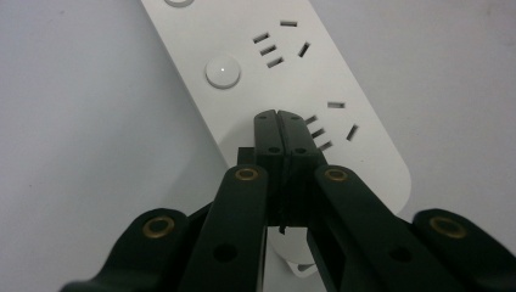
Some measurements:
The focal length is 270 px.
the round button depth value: 11 centimetres
